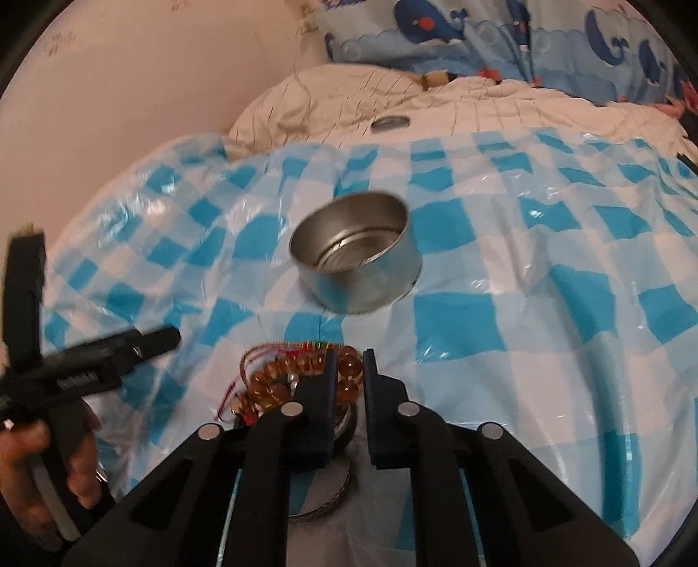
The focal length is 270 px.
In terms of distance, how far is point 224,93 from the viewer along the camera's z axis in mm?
718

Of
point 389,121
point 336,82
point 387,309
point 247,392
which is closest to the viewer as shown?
point 247,392

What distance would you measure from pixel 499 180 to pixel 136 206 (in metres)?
0.519

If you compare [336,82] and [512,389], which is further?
[336,82]

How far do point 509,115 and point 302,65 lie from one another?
35.25 inches

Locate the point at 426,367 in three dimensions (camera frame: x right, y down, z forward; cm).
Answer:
(4.4, 4.3, 15.0)

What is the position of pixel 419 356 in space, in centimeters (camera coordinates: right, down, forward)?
(4.1, 3.9, 15.6)

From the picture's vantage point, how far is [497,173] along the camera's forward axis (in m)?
0.240

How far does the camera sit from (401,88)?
701 millimetres

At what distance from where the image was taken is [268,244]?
27.0 centimetres

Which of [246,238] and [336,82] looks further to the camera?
[336,82]

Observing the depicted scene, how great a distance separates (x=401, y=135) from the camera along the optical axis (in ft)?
1.577

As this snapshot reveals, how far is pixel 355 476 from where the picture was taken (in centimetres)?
11.6

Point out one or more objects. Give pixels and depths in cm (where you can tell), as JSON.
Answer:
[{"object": "curtain", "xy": [502, 34]}, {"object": "plain pale wall", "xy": [153, 70]}, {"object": "cream quilt", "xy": [502, 109], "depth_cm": 45.7}]

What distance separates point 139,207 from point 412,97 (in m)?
0.770

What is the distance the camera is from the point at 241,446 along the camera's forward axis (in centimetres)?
6.6

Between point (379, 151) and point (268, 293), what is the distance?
11.95 inches

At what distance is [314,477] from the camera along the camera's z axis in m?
0.119
